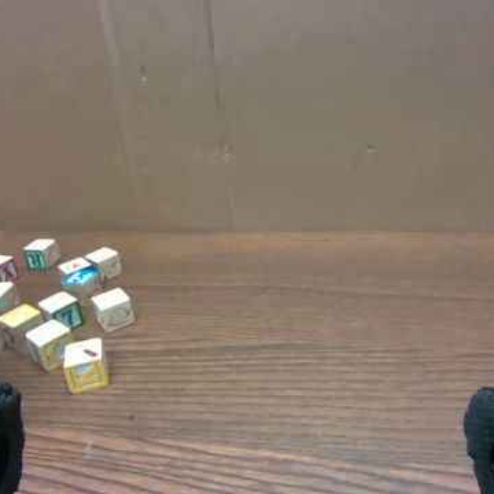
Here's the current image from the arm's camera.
(1) How far is it, along the gripper's heading, from the fingertips to the butterfly cube near (113,306)? In centimeters, please.
Solution: 30.2 centimetres
(2) sideways move needed to align with the yellow-faced cube near (85,368)? In centimeters, please.
Solution: left by 13.9 centimetres
(3) How far left/right must the TCP travel to sit in line with the blue-faced cube near (61,308)? In centimeters, please.
Solution: left by 19.3 centimetres
